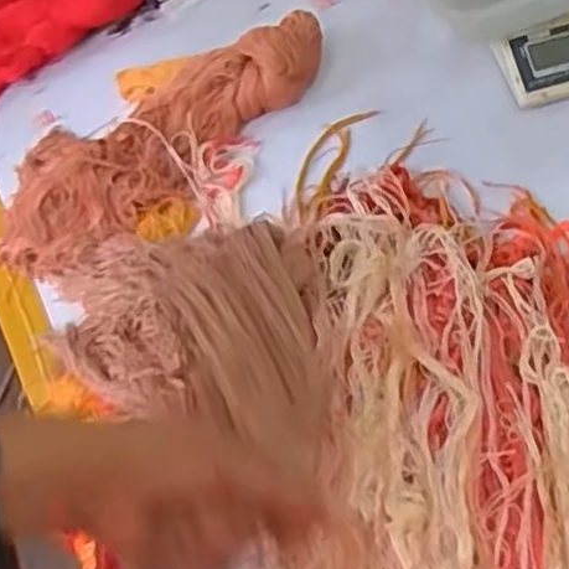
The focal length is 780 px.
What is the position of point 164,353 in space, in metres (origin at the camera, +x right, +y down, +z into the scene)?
(-0.099, 0.056, 0.723)

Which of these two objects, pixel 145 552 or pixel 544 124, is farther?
pixel 544 124

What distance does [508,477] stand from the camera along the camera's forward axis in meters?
0.575

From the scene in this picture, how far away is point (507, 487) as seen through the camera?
571mm

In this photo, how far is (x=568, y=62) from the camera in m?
0.792

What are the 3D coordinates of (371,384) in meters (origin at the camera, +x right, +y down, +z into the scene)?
(0.073, 0.079, 0.648)

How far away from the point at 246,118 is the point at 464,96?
0.244 meters

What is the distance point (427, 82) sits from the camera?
837 mm

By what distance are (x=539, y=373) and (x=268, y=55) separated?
1.516ft

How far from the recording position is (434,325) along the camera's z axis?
67.4 cm

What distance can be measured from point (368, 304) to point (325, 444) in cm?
13.7

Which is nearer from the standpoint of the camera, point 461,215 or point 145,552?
point 145,552

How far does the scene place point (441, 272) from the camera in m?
0.699

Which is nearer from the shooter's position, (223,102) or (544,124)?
(544,124)

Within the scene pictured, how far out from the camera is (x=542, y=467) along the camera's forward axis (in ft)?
1.859

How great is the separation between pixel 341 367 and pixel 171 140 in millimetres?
340

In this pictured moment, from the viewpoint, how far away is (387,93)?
0.848 metres

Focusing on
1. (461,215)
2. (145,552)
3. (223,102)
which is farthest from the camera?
(223,102)

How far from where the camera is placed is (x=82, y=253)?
0.835 metres

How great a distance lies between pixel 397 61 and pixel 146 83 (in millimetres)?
293

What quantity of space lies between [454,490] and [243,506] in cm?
19.9

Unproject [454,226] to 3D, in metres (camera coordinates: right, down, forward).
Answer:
(0.165, -0.056, 0.741)

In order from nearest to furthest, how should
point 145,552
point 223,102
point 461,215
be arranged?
point 145,552
point 461,215
point 223,102
